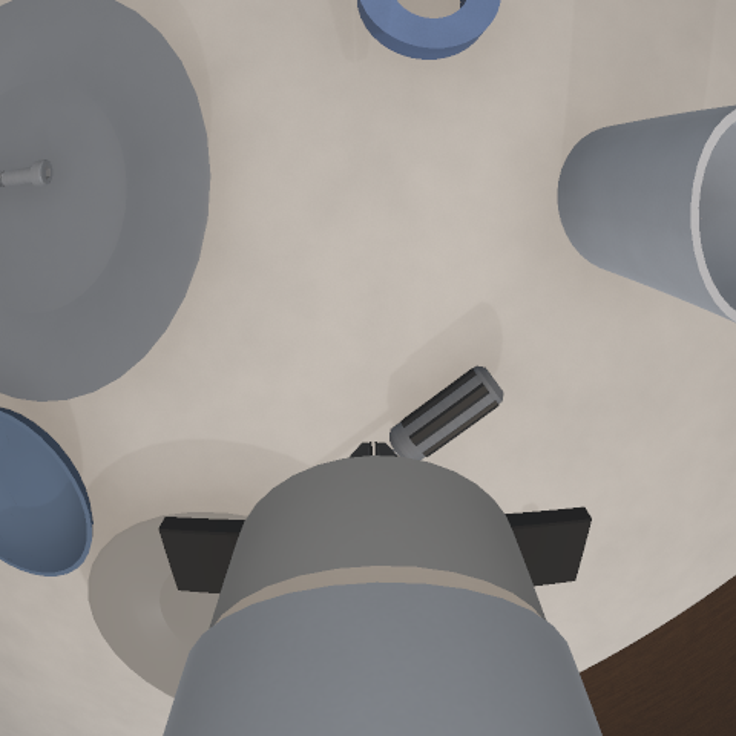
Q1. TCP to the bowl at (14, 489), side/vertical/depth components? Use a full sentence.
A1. The three-part move needed to put the fingertips on the bowl at (14, 489) is 22.0 centimetres to the left, 7.4 centimetres down and 6.8 centimetres forward.

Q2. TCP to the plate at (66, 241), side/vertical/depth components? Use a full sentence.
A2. The three-part move needed to put the fingertips on the plate at (66, 241) is 14.5 centimetres to the left, 6.8 centimetres up and 7.0 centimetres forward.

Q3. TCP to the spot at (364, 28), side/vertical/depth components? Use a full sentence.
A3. The three-part move needed to put the fingertips on the spot at (364, 28) is 0.3 centimetres to the left, 15.6 centimetres up and 7.8 centimetres forward.

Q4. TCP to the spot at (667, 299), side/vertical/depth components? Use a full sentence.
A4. The three-part move needed to put the fingertips on the spot at (667, 299) is 15.3 centimetres to the right, 3.6 centimetres up and 8.1 centimetres forward.

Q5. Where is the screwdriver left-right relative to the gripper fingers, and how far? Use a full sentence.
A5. The TCP must translate sideways to align with the screwdriver, by 3.3 centimetres to the right.

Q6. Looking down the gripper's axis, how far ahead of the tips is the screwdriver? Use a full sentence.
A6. Only counting the approach direction, the screwdriver is forward of the fingertip plane by 5.7 centimetres.

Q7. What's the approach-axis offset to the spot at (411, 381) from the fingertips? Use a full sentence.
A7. The remaining forward travel before the fingers are even with the spot at (411, 381) is 7.8 centimetres.

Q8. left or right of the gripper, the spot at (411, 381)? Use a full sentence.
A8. Measured against the claw, the spot at (411, 381) lies right.

